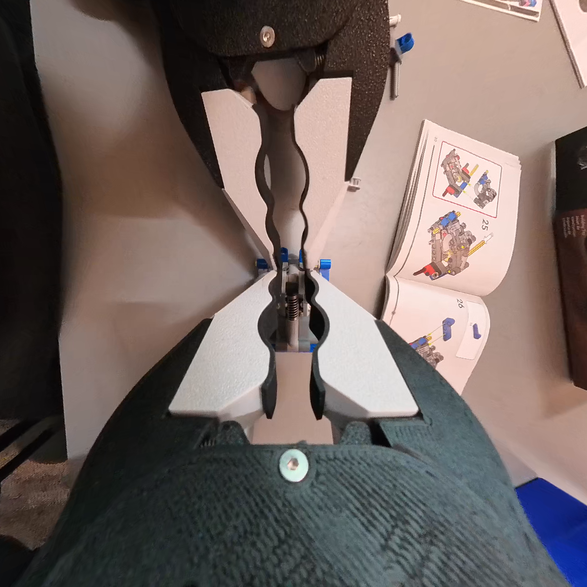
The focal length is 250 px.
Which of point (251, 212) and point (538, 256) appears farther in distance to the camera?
point (538, 256)

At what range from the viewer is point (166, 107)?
0.18 meters

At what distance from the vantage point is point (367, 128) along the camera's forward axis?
11.1cm

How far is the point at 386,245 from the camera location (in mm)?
220

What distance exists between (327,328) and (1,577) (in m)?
0.23

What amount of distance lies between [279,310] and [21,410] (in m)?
0.20

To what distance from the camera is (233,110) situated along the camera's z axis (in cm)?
11.2

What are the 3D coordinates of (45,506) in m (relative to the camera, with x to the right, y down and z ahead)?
(-0.896, 0.770, 0.891)

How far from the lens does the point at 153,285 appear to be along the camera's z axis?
0.622 ft

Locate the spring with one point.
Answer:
(293, 306)

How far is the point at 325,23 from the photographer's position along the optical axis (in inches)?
3.54

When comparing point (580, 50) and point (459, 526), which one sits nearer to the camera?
point (459, 526)

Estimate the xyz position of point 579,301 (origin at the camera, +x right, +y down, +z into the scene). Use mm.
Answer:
(282, 8, 242)

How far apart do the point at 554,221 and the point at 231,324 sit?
332 mm

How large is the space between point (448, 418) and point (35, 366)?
244 millimetres

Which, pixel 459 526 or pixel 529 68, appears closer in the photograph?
pixel 459 526

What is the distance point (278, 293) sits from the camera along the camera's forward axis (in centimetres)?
12.6

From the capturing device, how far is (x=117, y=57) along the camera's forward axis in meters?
0.17
